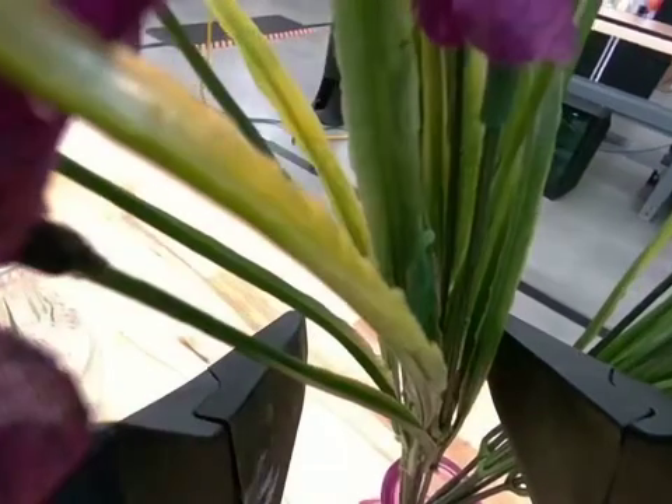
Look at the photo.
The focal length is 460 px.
Q: Is the spot at (588, 263) further away from the camera than the spot at (653, 56)? (Y/N)
A: N
Q: Please determine how far apart the spot at (590, 191) and the spot at (588, 263) are.
A: 83 cm
Q: Please tell me the depth of the spot at (604, 266) as seen from the camera.
A: 209 cm
Q: From the camera, how far is the spot at (590, 191)?
A: 269 cm
Q: In three-dimensional space, how far apart are the spot at (653, 56) and the spot at (430, 394)?
A: 317 cm
Q: Which one is farther, camera-wise: the spot at (430, 394) or the spot at (646, 205)?
A: The spot at (646, 205)
Q: Find the real distance, not the image one, between the spot at (646, 205) and the spot at (671, 112).
A: 52 cm
